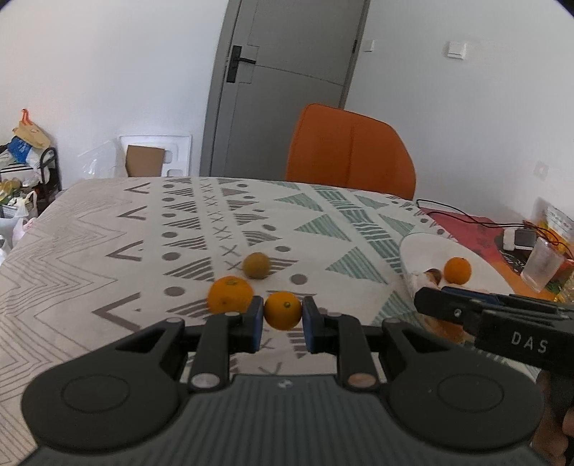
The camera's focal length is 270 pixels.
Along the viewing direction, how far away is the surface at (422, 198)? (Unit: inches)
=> 42.8 in
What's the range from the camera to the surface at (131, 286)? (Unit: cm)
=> 21.0 cm
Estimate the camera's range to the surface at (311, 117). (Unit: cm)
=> 70.0 cm
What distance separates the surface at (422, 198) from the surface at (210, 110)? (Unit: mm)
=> 1255 mm
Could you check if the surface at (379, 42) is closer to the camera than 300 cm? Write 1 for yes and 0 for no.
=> 1
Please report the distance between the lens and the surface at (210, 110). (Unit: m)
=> 1.404 m
